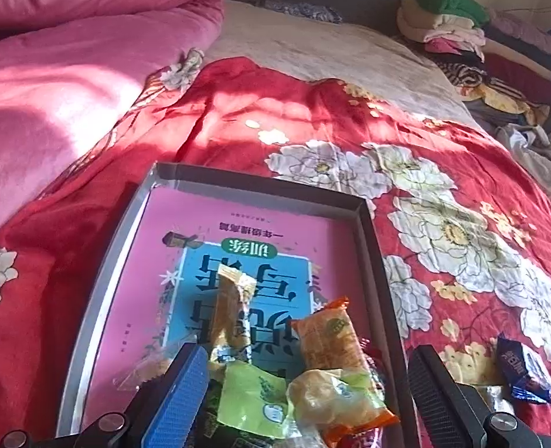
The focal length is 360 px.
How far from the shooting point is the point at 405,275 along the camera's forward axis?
34.2 centimetres

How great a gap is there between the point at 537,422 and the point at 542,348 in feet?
0.320

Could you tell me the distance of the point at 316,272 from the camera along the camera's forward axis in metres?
0.323

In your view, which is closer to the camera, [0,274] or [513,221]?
[0,274]

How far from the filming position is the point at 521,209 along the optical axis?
508 millimetres

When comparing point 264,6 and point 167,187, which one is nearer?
point 167,187

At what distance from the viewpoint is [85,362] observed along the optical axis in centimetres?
20.9

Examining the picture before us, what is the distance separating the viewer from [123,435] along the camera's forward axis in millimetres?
69

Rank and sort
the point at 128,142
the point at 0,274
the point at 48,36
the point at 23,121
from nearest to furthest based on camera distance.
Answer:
1. the point at 0,274
2. the point at 23,121
3. the point at 128,142
4. the point at 48,36

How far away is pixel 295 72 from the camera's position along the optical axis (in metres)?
0.792

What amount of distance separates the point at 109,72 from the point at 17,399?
431 mm

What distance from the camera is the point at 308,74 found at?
2.615 feet

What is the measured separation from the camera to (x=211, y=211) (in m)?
0.350

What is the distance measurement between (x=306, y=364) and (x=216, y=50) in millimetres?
819

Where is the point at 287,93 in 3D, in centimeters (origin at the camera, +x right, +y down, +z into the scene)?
(1.8, -23.8, 63.0)

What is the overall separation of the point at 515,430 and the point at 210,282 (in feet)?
0.842

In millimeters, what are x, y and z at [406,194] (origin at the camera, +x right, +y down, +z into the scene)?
(166, -39, 440)

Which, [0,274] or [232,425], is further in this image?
[0,274]

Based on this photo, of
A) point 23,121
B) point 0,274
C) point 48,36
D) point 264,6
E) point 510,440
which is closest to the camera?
point 510,440

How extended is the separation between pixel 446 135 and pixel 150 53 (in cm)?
59.1

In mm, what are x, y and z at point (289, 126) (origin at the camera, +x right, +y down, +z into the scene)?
(20, -146, 533)

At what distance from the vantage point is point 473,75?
1410mm

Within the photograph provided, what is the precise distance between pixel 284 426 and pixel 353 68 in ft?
3.115
